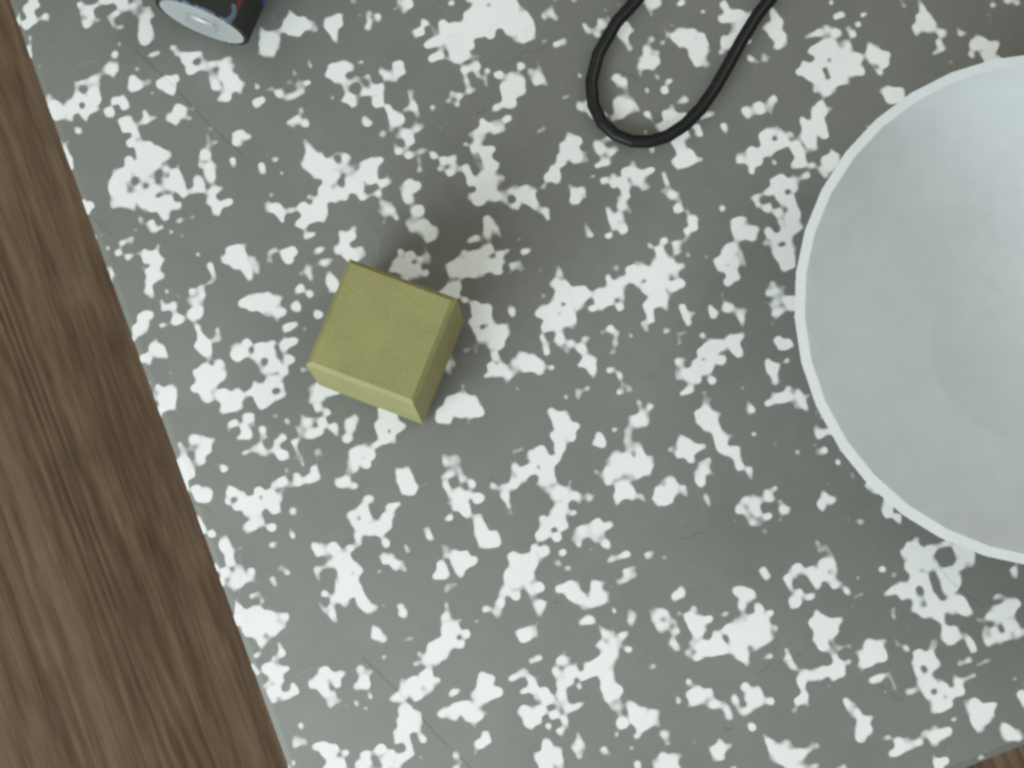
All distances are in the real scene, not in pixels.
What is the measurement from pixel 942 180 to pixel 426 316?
17.0 centimetres

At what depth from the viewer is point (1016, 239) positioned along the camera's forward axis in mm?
786

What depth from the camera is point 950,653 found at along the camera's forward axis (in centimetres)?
76.7

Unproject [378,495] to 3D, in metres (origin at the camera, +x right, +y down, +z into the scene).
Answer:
(-0.043, 0.036, 0.784)

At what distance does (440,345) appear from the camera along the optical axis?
2.497 feet

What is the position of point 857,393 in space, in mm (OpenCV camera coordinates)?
(108, 3, 761)

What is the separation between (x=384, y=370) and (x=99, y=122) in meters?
0.140

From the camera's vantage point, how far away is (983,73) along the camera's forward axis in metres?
0.739

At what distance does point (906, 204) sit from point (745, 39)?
80 millimetres

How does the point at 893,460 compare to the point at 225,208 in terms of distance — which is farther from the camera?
the point at 225,208

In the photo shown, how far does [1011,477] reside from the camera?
76.9cm

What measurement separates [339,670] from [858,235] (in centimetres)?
21.3

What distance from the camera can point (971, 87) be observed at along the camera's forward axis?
29.37 inches

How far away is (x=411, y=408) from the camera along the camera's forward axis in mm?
761

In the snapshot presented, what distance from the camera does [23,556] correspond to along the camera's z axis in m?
1.654

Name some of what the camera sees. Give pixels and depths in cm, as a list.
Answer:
- cube (386, 341): 75.6 cm
